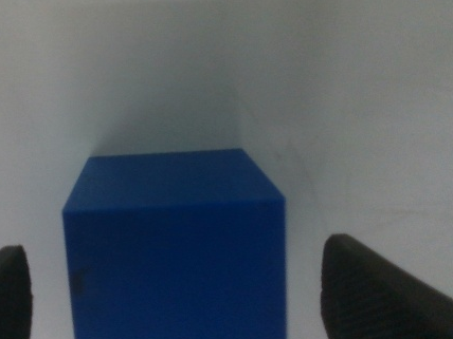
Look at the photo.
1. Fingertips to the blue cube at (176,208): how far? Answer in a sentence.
The distance separating the blue cube at (176,208) from the fingertips is 2.4 cm.
